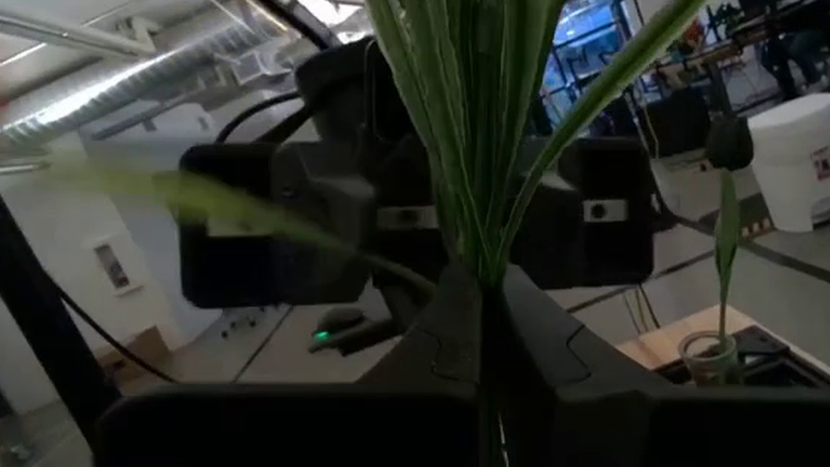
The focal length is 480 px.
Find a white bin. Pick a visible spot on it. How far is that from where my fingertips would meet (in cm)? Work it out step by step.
Where the fingertips would meet: at (487, 284), depth: about 10.9 cm
White bin: at (799, 162), depth: about 238.6 cm
Forward = object depth - fingertip depth = 238.6 - 10.9 = 227.7 cm
Right of the fingertips: about 179.2 cm
Down from the fingertips: about -22.2 cm
Straight-line distance = sqrt(forward^2 + right^2 + down^2) = sqrt(227.7^2 + 179.2^2 + (-22.2)^2) = 290.6 cm
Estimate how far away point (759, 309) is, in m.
2.076
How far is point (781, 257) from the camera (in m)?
2.370
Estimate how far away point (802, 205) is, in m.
2.456
